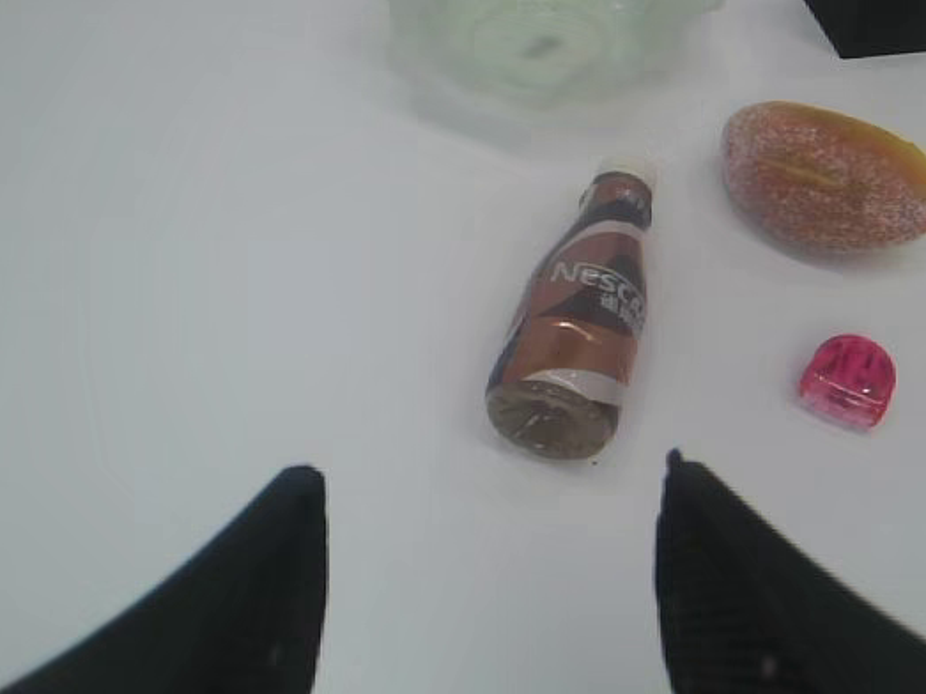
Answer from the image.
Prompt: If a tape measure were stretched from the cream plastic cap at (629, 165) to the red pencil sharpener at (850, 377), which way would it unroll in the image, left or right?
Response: right

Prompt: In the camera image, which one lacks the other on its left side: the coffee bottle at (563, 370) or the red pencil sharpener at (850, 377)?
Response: the coffee bottle

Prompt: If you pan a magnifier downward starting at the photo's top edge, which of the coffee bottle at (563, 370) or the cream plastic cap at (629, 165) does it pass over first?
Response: the cream plastic cap

